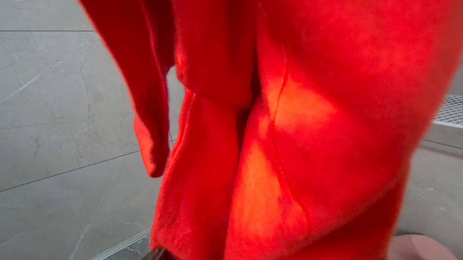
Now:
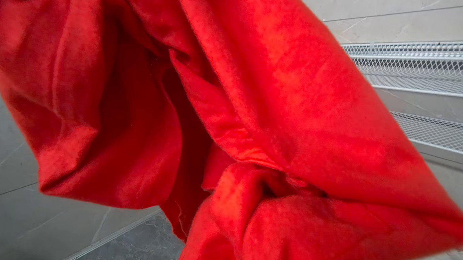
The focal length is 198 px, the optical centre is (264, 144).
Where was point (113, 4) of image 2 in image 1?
moved
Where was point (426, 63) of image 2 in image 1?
out of view
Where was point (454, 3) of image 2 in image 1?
out of view
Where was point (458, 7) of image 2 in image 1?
out of view
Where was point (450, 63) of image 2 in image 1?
out of view
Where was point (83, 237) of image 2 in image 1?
out of view
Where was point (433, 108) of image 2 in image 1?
out of view
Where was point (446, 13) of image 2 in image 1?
out of view
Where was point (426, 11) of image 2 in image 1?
out of view
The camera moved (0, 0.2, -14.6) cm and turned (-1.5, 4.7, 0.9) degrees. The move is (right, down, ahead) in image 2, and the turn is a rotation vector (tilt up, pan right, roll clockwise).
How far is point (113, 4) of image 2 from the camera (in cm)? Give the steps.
Same point in image 1: it moved, so can't triangulate
Estimated depth ≈ 7.8 cm
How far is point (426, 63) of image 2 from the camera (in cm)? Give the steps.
Same point in image 1: out of view, so can't triangulate
Estimated depth ≈ 36.7 cm
